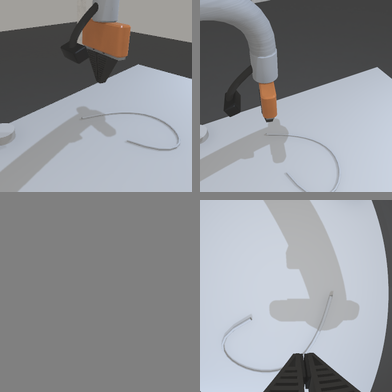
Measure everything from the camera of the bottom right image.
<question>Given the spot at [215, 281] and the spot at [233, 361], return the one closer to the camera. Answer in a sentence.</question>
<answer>The nearer one is the spot at [215, 281].</answer>
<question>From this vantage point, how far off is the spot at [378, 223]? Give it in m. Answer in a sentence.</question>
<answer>That's 0.169 m.</answer>
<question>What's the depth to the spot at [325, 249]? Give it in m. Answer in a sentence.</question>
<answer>It's 0.182 m away.</answer>
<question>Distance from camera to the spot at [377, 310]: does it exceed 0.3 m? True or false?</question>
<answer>False.</answer>
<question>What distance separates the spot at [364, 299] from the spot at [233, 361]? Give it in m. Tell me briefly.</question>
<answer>Just about 0.293 m.</answer>
